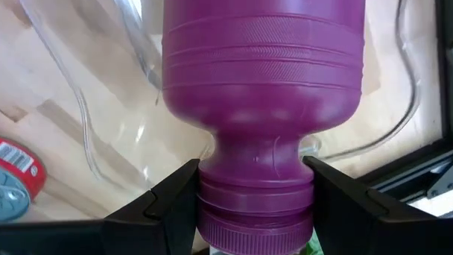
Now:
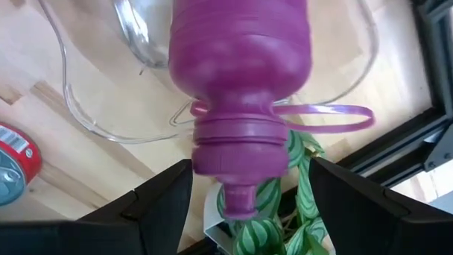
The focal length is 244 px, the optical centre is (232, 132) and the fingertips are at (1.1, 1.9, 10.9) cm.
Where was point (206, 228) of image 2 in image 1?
[212, 252]
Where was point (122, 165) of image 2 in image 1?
[130, 182]
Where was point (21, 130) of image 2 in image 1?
[26, 146]
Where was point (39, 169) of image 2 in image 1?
[43, 185]
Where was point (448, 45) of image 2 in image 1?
out of view
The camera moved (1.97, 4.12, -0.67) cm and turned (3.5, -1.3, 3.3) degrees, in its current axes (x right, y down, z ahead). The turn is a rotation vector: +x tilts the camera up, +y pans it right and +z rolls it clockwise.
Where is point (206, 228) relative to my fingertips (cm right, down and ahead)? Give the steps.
Match in image 1: (212, 252)
Lens distortion: small
With the camera's turn undone = (212, 252) rotated by (-3.5, 1.3, -3.3) degrees = (225, 272)
Disparity in y = 272 − 228 = 44 px
Pixels from centre = 272 − 132 = 140 px
Depth = (focal length × move down − pixels from centre × move ahead) ÷ disparity = (244 × 4.12 − 140 × (-0.67)) ÷ 44 = (1005.28 − (-93.8)) ÷ 44 = 1099.08 ÷ 44 = 25.0 cm
Right of the camera = (x − centre x) × depth ÷ focal length = (206 − 232) × 25.0 ÷ 244 = -2.7 cm
Down from the camera = (y − centre y) × depth ÷ focal length = (228 − 132) × 25.0 ÷ 244 = 9.8 cm
Offset = (right, down, depth) − fingertips = (-2.7, 9.8, 25.0) − (1.1, 1.9, 10.9) = (-3.8, 7.9, 14.1) cm
Between the fingers? no
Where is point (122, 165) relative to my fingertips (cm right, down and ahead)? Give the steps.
Match in image 1: (130, 182)
Lens distortion: small
With the camera's turn undone = (130, 182) rotated by (-3.5, 1.3, -3.3) degrees = (138, 203)
Disparity in y = 203 − 165 = 38 px
Pixels from centre = 203 − 132 = 71 px
Depth = (focal length × move down − pixels from centre × move ahead) ÷ disparity = (244 × 4.12 − 71 × (-0.67)) ÷ 38 = (1005.28 − (-47.57)) ÷ 38 = 1052.85 ÷ 38 = 27.7 cm
Right of the camera ≈ -12.6 cm
Down from the camera ≈ 3.9 cm
Offset = (right, down, depth) − fingertips = (-12.6, 3.9, 27.7) − (1.1, 1.9, 10.9) = (-13.7, 2.0, 16.8) cm
Between the fingers? no
